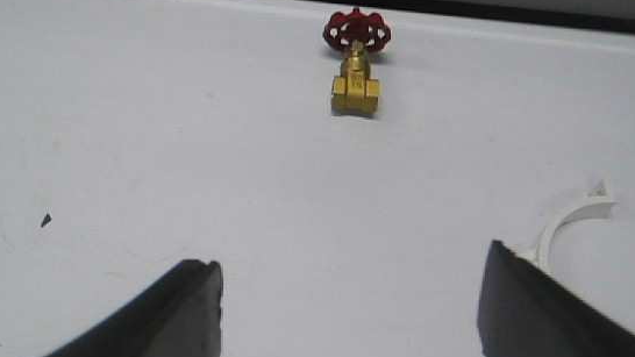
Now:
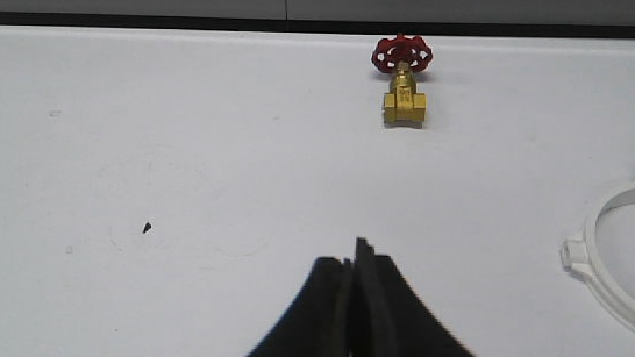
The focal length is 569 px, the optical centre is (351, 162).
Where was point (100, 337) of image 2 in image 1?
out of view
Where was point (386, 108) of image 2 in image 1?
[335, 94]
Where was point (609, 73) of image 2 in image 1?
[578, 68]
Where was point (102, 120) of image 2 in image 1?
[2, 84]
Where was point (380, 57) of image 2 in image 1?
[333, 33]
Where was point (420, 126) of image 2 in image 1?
[371, 116]
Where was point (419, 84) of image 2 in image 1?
[374, 67]
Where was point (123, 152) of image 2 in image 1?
[24, 126]
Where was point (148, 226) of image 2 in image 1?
[47, 218]
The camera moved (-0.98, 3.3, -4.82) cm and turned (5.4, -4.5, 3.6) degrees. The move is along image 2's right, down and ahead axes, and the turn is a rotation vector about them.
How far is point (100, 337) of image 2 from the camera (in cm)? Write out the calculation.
Same point in image 1: out of view, so can't triangulate
Depth by eye ≈ 35.2 cm
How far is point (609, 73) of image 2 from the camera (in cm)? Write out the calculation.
Same point in image 1: (578, 68)
Lens distortion: small
With the camera's turn undone = (578, 68) rotated by (-5.4, 4.5, -3.6) degrees = (623, 104)
Parallax in y = 104 - 73 = 31 px
Pixels from centre = 104 - 162 = -58 px
Depth = (focal length * move down - pixels from centre * move ahead) / parallax = (569 * 3.3 - (-58) * (-4.82)) / 31 = (1877.7 - 279.56) / 31 = 1598.14 / 31 = 51.6 cm
